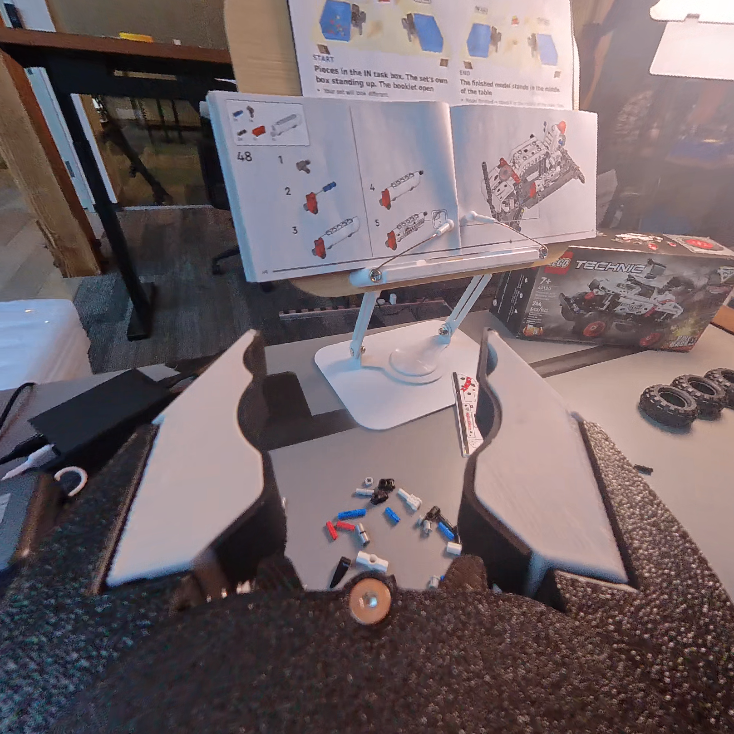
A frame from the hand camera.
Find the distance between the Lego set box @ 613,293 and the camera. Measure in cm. It's about 48.6 cm away.
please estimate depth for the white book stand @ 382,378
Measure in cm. The camera is 45.2 cm from the white book stand @ 382,378.
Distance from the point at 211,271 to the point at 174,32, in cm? My estimate is 188.8 cm.
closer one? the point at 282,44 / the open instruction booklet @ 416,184 Should be the point at 282,44.
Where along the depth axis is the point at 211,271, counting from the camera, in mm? Looks like 2307 mm.
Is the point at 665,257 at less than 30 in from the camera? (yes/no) Yes.
